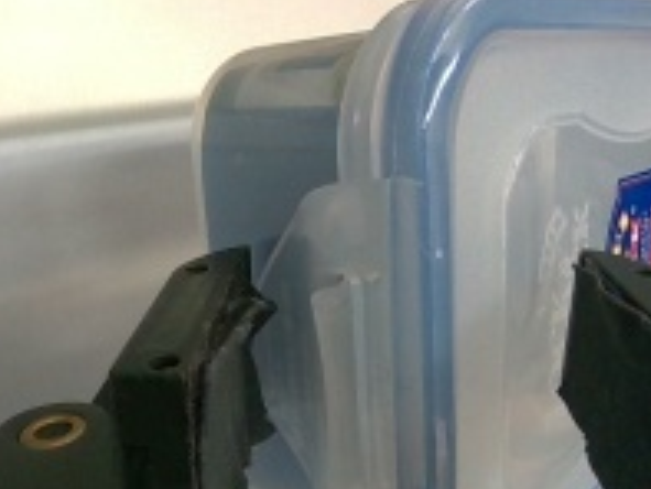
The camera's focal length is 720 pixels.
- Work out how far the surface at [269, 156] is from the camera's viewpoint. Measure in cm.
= 10.0
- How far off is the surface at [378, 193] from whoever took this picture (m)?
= 0.079
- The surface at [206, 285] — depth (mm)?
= 91
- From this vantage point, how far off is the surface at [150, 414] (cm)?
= 7.2
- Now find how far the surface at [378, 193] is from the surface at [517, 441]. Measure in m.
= 0.046
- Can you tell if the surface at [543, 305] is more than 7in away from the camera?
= No
